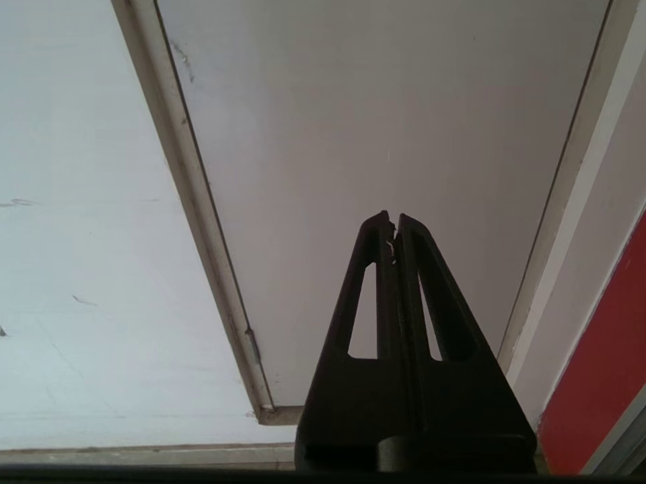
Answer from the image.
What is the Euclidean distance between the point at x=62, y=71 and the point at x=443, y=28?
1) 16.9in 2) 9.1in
1) 16.9in
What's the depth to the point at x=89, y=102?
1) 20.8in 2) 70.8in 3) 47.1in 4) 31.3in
1) 20.8in
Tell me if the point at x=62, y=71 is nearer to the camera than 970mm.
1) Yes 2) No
1) Yes
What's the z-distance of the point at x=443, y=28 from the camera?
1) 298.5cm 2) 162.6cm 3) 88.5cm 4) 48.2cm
4) 48.2cm
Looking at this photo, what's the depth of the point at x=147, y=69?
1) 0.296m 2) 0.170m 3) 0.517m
3) 0.517m
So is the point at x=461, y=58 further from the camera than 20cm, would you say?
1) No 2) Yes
2) Yes
